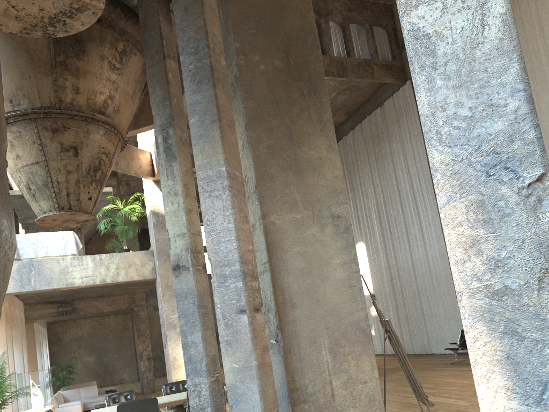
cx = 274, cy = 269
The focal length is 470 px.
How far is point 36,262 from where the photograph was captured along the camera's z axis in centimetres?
1075

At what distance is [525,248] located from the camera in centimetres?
140

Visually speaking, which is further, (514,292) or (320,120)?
(320,120)

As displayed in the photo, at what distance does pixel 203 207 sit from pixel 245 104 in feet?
5.32

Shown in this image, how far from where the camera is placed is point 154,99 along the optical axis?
611 cm

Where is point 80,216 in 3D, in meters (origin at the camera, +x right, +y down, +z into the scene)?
(-2.80, -0.77, 6.81)

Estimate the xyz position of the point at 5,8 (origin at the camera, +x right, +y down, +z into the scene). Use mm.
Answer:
(-1537, -1493, 2693)

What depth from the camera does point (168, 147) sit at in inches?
236

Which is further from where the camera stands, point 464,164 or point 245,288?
point 245,288

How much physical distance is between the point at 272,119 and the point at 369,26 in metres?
12.0

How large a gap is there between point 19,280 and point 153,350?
1714 centimetres

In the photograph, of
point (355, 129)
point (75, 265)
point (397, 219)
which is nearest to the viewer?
point (75, 265)

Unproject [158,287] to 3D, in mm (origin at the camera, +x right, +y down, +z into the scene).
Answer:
(-2813, 439, 11472)

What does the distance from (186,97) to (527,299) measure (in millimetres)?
3715

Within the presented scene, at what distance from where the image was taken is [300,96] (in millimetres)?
5435

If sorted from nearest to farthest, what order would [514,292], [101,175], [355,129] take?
[514,292] < [101,175] < [355,129]

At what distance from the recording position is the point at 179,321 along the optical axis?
577cm

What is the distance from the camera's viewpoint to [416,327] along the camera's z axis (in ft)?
51.7

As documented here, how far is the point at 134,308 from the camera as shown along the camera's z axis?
59.0ft

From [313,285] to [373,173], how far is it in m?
13.0

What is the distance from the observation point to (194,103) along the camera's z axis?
14.0 feet

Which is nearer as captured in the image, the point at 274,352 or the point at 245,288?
the point at 245,288

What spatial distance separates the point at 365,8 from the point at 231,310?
14.5 meters
